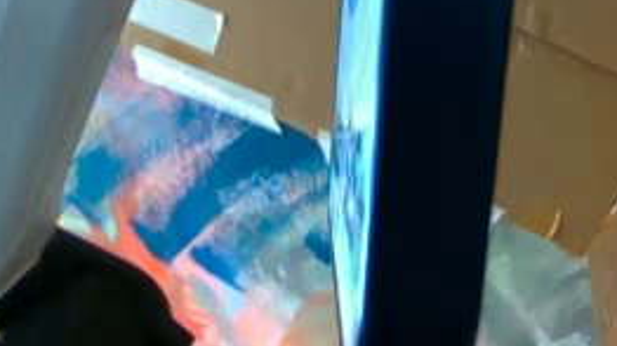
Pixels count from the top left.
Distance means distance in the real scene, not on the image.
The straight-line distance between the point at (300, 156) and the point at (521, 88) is 28.1 cm.
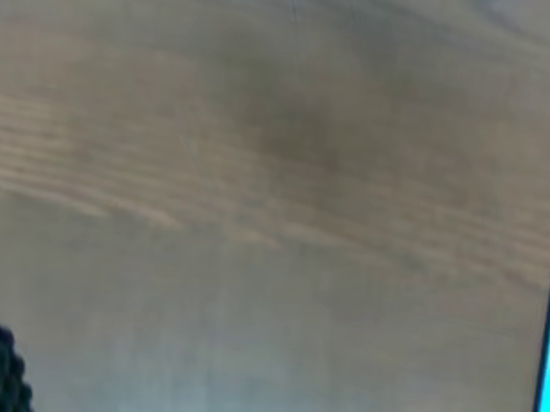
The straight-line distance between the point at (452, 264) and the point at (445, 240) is 1.8 cm.
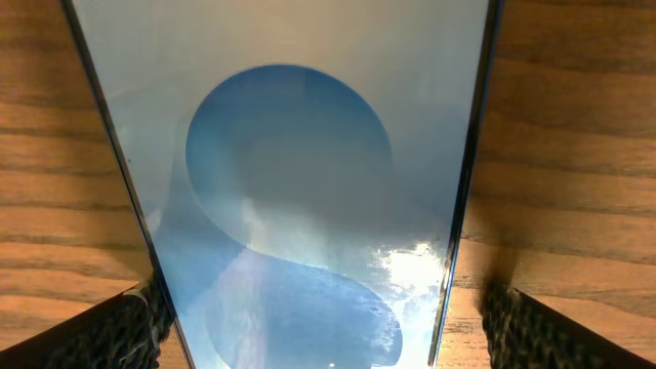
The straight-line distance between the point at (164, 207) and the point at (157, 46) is 3.7 cm.
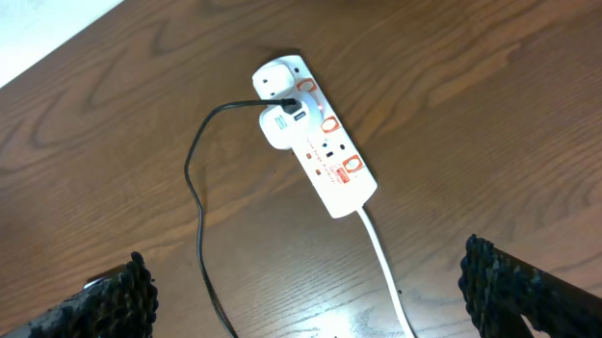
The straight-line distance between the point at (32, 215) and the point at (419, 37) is 60.9 cm.
